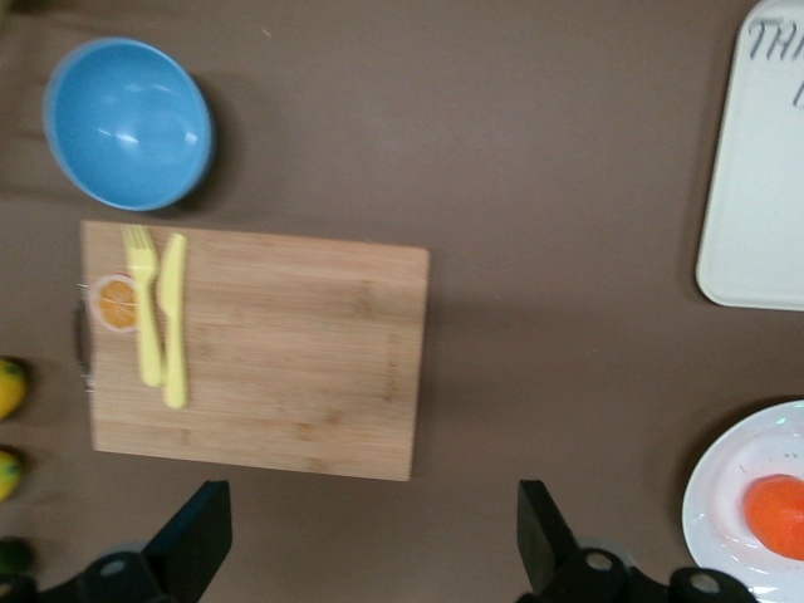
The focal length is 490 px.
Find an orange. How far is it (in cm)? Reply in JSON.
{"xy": [774, 499], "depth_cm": 46.6}
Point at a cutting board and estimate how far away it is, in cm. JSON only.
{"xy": [303, 327], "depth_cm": 47.0}
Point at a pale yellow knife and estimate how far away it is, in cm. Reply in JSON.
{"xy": [171, 282], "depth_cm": 46.3}
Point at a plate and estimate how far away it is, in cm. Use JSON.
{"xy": [763, 446], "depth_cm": 48.6}
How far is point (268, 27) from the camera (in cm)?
43.4
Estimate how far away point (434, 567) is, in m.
0.531
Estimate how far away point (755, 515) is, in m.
0.476
